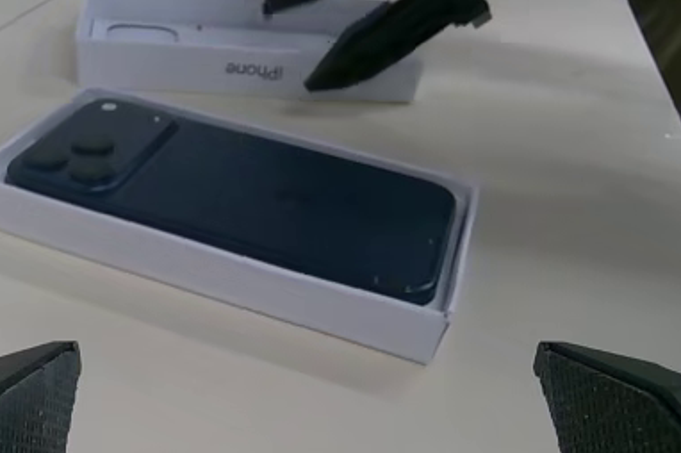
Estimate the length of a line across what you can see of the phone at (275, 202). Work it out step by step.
True size ≈ 15.1 cm
Endpoints: (40, 137), (446, 249)
Size in the image = √((446 - 40)² + (249 - 137)²) = 421 px
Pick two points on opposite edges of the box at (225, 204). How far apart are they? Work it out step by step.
True size ≈ 17.0 cm
Endpoints: (14, 138), (462, 278)
Size in the image = √((462 - 14)² + (278 - 138)²) = 469 px
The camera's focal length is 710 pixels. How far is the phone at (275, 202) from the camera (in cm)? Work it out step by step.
Distance from the camera = focal length · true size / size in the image = 710 · 15.1 / 421 = 25.5 cm
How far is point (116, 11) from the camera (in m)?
0.410
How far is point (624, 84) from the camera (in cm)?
44.6
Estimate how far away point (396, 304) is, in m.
0.211
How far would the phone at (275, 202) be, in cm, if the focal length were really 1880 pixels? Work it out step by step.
Distance from the camera = focal length · true size / size in the image = 1880 · 15.1 / 421 = 67.4 cm
